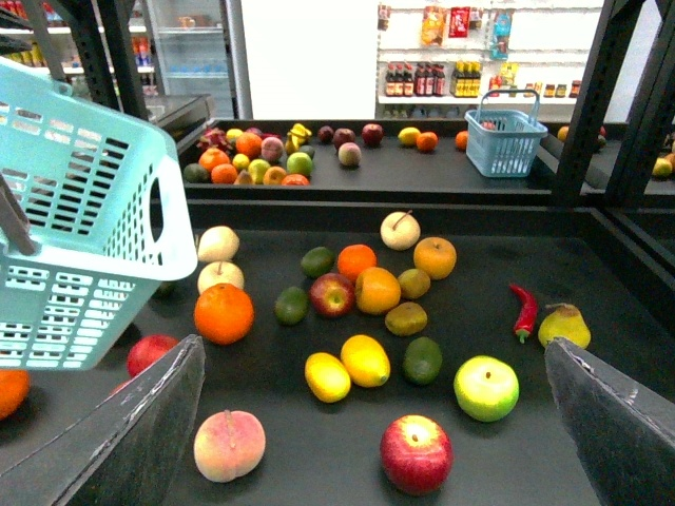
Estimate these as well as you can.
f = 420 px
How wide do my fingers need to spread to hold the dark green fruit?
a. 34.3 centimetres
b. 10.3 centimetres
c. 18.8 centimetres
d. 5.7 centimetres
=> d
